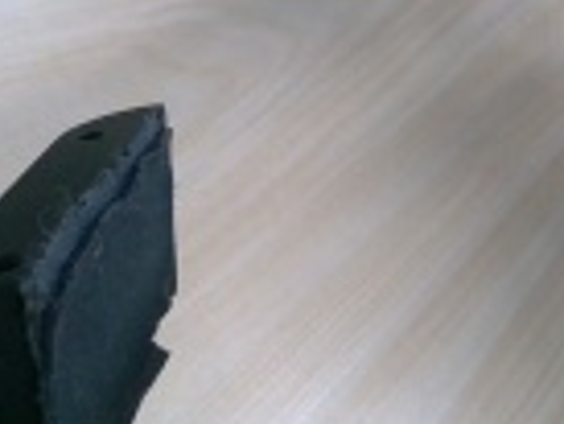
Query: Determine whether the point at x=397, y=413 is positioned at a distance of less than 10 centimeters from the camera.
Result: No
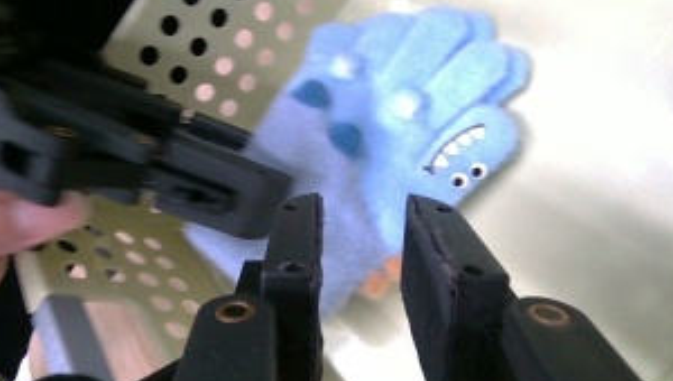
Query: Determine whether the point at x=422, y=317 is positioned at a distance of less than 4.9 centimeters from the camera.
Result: No
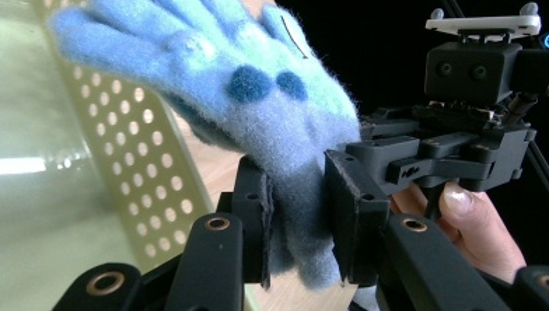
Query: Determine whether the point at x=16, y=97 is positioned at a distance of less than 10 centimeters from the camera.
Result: No
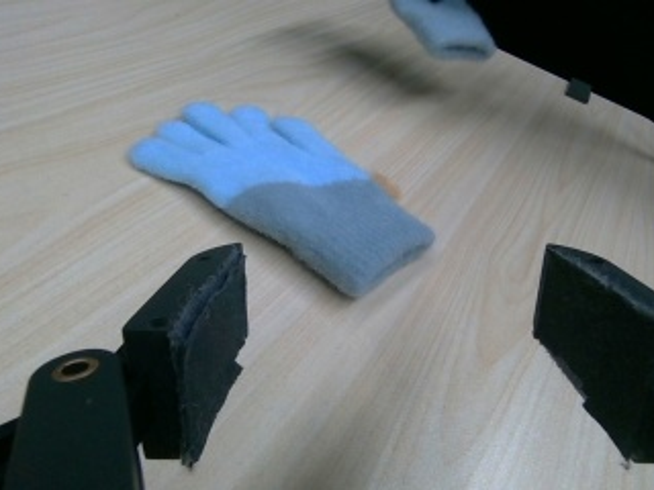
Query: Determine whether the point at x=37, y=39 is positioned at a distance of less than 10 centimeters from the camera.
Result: No
